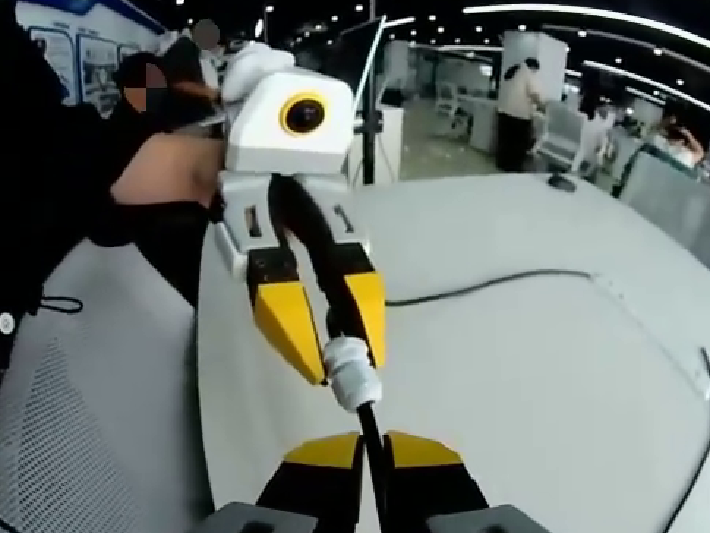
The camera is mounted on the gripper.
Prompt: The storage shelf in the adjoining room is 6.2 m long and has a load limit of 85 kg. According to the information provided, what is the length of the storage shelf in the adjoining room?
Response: The storage shelf in the adjoining room is stated to be 6.2 m long.

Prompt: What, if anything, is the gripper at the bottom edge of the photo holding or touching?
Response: The gripper at the bottom edge has its jaws around a thin black cable.

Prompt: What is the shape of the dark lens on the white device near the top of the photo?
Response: The lens is round.

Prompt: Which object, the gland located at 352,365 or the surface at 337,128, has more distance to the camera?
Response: The surface at 337,128

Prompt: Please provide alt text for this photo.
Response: Two grippers with yellow-tipped jaws meet above a pale table in a busy indoor workspace.

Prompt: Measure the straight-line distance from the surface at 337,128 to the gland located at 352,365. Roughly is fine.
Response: Approximately 6 inches

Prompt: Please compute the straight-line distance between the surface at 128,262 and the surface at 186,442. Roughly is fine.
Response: Approximately 8 inches

